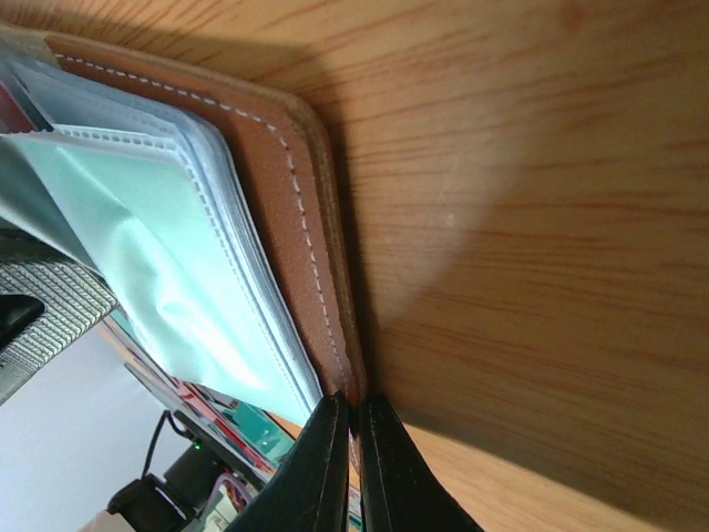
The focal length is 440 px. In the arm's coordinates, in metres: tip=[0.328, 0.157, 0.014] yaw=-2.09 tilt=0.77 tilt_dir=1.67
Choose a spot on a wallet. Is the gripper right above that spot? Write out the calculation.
Wallet: at (178, 177)
Spot straight below the gripper: (354, 417)
Gap right in the image ≈ -0.029 m
Gap up in the image ≈ 0.053 m
Image right, in the arm's axes = (cos(yaw), sin(yaw)) = (cos(-2.09), sin(-2.09)) = (-0.496, -0.868)
Image up, in the arm's axes = (-sin(yaw), cos(yaw)) = (0.868, -0.496)
Move = gap right * image right + gap up * image up = -0.029 * (-0.496, -0.868) + 0.053 * (0.868, -0.496) = (0.060, -0.001) m
New position = tip + move = (0.328, 0.157) + (0.060, -0.001) = (0.388, 0.156) m
Length of the move = sqrt(0.060^2 + (-0.001)^2) = 0.060 m
Lined up (within 0.02 m)? 0.060 >= 0.02, so no
